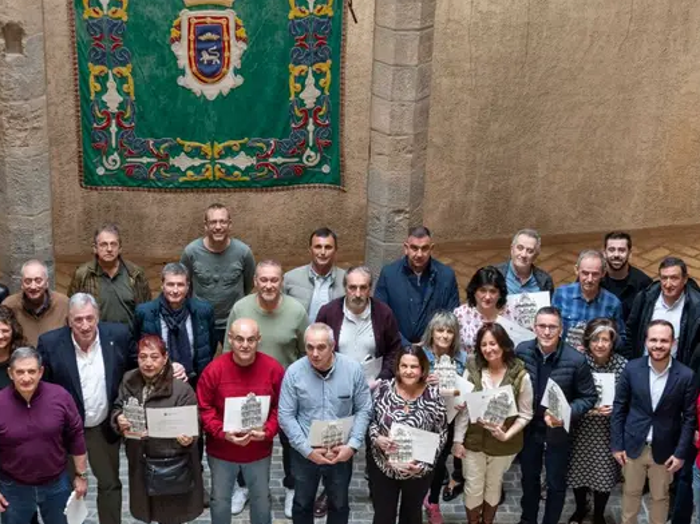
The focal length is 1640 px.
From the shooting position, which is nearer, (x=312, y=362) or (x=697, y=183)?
(x=312, y=362)

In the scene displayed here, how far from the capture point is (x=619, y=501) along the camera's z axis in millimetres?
10893

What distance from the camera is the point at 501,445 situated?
9.89 meters

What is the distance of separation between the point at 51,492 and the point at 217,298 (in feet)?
6.62

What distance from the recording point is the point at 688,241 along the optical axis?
1515cm

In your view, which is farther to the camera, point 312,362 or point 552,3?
point 552,3

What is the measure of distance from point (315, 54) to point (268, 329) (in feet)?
11.6

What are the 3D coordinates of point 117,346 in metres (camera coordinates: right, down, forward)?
(-1.38, 0.50, 9.68)

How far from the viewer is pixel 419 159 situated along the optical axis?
11571mm

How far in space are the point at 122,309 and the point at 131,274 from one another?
0.26 metres

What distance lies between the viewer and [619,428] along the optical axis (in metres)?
9.87

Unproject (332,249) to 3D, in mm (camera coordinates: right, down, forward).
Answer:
(-112, -82, 10547)

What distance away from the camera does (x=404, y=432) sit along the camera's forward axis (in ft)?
30.5

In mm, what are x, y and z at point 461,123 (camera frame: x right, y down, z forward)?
(962, -1201, 14298)

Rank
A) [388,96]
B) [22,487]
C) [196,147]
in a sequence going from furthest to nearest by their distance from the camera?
[196,147]
[388,96]
[22,487]

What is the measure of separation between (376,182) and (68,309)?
2.93 metres

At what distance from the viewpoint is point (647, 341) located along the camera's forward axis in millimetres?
9648

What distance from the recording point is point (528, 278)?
1050cm

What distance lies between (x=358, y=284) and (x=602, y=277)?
1.73 m

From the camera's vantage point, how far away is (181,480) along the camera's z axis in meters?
9.51

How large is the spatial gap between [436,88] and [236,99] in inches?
77.2

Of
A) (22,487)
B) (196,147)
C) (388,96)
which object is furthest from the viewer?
(196,147)
